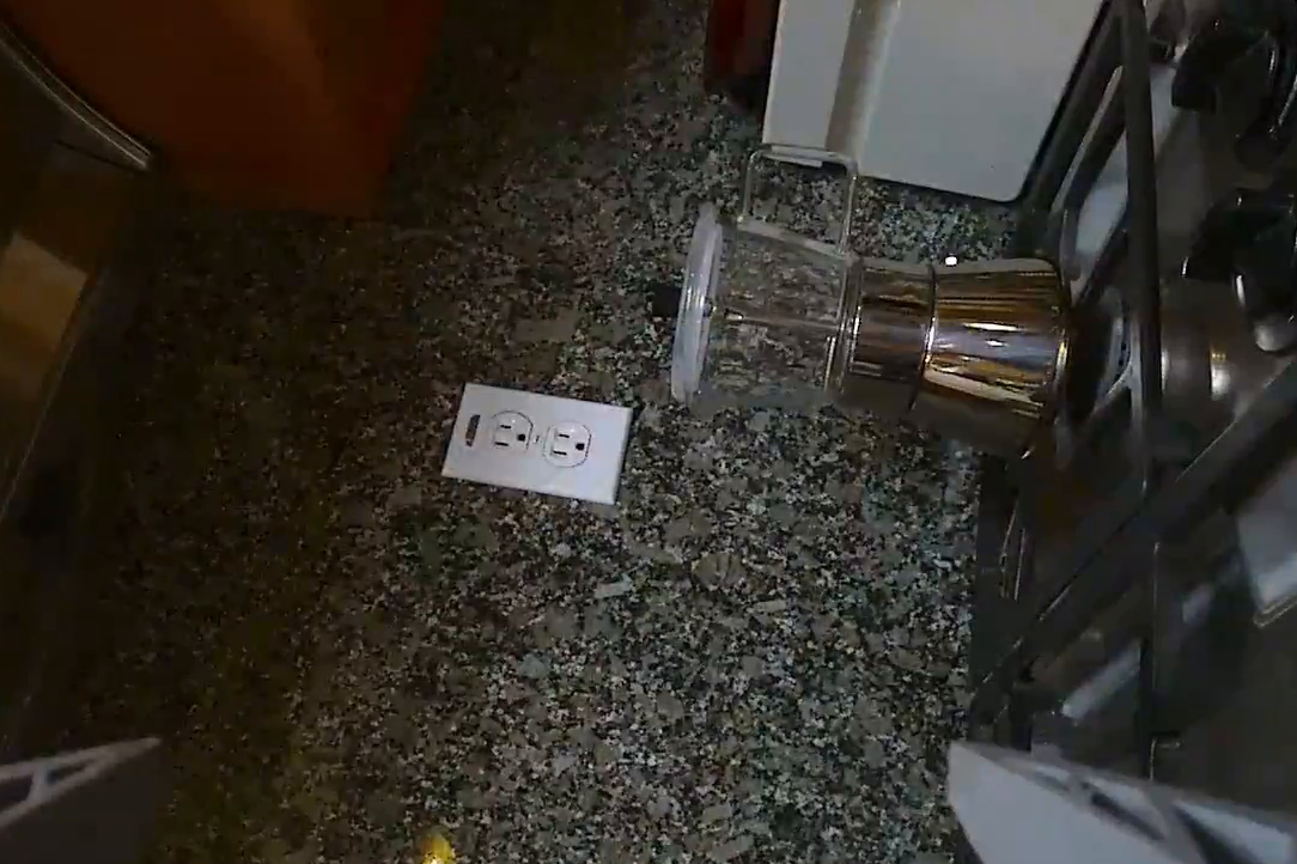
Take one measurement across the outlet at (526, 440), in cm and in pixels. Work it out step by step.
Real span ≈ 11.3 cm
Opposite edges: (452, 427), (622, 457)
Apparent span = √((622 - 452)² + (457 - 427)²) = 173 px
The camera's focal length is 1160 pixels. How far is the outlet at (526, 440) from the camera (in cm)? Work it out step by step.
Distance from the camera = focal length · real span / apparent span = 1160 · 11.3 / 173 = 75.8 cm
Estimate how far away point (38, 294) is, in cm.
75.9
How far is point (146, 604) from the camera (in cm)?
72.3
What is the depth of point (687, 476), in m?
0.74
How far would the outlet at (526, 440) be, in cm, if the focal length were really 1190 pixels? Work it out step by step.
Distance from the camera = focal length · real span / apparent span = 1190 · 11.3 / 173 = 77.7 cm
